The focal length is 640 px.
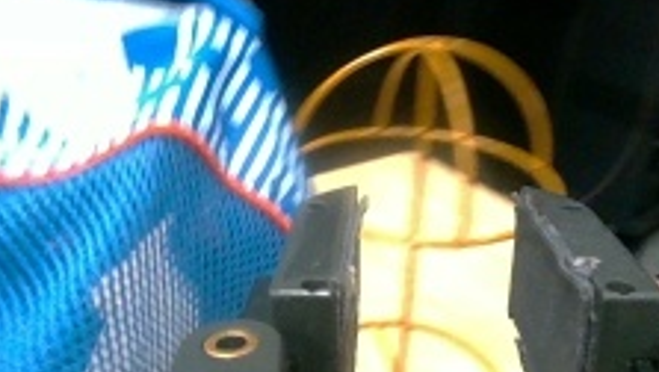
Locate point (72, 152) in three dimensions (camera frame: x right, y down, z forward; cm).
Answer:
(-5.0, -0.6, 12.9)

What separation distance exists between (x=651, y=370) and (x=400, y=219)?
631 millimetres

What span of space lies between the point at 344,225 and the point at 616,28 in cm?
151.7

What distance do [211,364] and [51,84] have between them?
0.282ft

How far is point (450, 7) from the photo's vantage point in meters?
1.595

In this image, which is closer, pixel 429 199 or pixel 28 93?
pixel 28 93

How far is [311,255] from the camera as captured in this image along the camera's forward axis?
0.084 meters

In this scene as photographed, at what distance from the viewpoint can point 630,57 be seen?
1.428 meters

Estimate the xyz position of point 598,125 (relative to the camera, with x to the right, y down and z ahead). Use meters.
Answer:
(0.664, -0.149, 1.546)

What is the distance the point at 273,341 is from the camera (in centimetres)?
7.0

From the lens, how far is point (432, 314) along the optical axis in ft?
1.799

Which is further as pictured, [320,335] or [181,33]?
[181,33]

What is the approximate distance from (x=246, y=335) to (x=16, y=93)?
0.275 ft

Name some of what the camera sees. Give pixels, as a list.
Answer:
- cloth [75, 157]

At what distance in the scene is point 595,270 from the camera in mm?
75

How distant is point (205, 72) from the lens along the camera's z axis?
14.2 cm

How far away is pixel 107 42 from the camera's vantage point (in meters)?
0.137

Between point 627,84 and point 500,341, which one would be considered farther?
point 627,84
